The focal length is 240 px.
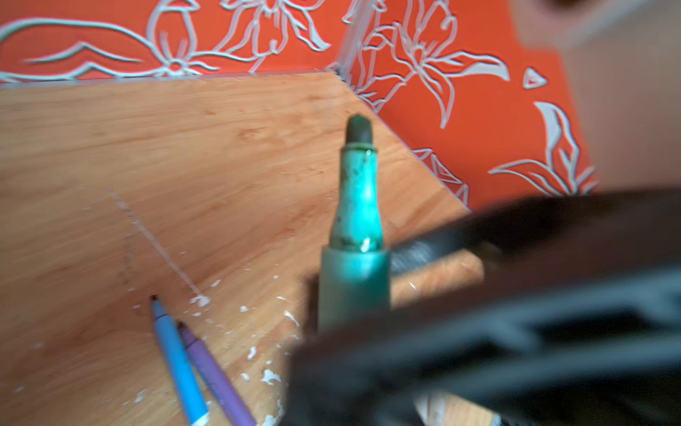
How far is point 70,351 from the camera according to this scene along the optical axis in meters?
0.207

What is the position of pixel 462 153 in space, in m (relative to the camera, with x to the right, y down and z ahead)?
(0.306, -0.127, 0.629)

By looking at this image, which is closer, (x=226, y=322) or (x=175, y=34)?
(x=226, y=322)

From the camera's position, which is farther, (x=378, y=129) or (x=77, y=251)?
(x=378, y=129)

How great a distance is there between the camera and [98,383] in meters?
0.203

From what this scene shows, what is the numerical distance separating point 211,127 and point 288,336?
1.101ft

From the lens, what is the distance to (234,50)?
1.646ft

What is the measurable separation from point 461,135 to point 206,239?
60.4 cm

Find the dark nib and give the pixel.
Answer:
[359, 129]

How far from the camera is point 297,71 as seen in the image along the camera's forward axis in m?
0.645

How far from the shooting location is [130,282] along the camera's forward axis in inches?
9.78

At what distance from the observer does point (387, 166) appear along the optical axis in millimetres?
550

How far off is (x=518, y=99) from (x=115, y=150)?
0.724 meters

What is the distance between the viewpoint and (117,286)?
243 millimetres

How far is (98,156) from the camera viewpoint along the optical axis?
0.304 metres

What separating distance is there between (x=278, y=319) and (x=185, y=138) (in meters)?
0.295

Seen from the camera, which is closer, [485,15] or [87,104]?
[87,104]

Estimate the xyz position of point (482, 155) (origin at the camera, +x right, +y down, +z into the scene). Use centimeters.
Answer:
(34.1, -11.5, 60.2)
